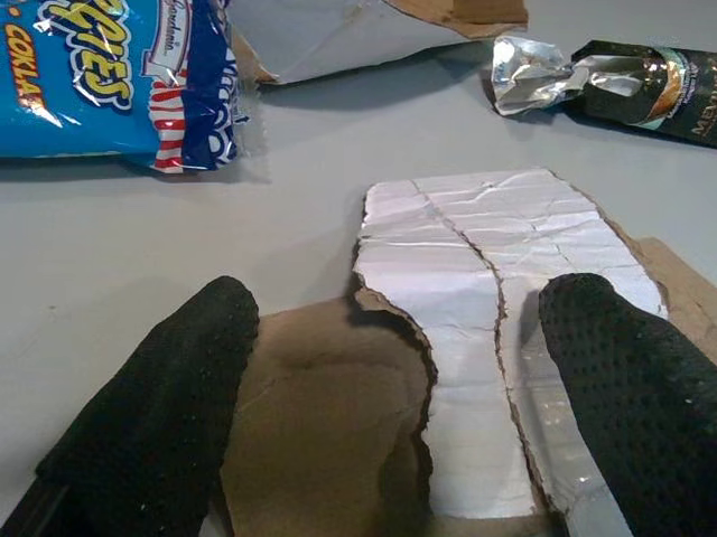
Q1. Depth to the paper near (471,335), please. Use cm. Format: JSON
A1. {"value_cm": 10.5}

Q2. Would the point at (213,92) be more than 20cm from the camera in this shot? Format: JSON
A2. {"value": false}

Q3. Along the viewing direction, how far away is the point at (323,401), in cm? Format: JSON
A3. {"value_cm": 10.1}

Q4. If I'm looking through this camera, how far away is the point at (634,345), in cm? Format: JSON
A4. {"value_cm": 7.1}

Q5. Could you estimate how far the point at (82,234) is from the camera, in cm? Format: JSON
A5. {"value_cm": 12.3}

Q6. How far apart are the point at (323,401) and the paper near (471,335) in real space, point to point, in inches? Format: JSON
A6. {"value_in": 1.5}

